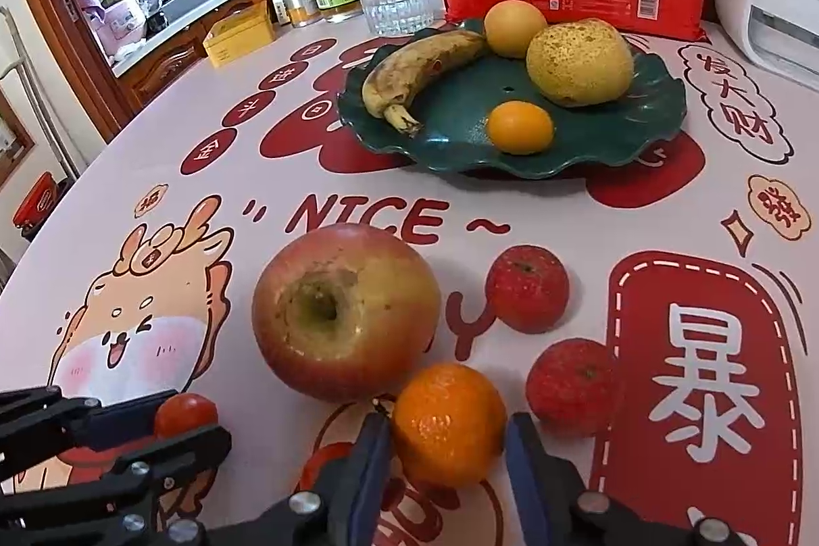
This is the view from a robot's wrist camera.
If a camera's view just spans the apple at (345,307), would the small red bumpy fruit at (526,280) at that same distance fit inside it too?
Yes
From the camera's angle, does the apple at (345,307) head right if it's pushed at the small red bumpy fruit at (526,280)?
Yes
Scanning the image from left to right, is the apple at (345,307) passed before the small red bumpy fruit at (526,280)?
Yes
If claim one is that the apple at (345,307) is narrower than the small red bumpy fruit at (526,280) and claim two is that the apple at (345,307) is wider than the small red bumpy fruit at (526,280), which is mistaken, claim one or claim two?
Claim one
